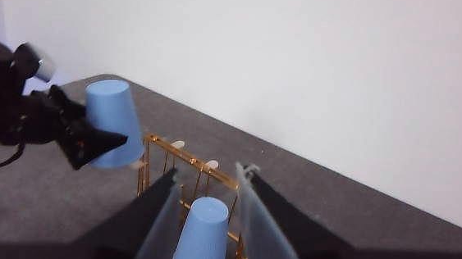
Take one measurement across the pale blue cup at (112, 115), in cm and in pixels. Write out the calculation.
Real size ~ 11.0 cm
Endpoints: (110, 79), (117, 166)
Size in the image = sqrt((117 - 110)**2 + (166 - 79)**2) = 87 px
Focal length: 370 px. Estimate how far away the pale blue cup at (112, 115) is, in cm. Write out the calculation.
Depth = focal length * real size / size in the image = 370 * 11.0 / 87 = 46.8 cm
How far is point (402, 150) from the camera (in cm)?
83.1
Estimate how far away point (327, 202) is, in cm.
81.9
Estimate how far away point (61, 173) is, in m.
0.785
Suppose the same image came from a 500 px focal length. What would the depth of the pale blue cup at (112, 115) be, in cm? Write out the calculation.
Depth = focal length * real size / size in the image = 500 * 11.0 / 87 = 63.2 cm
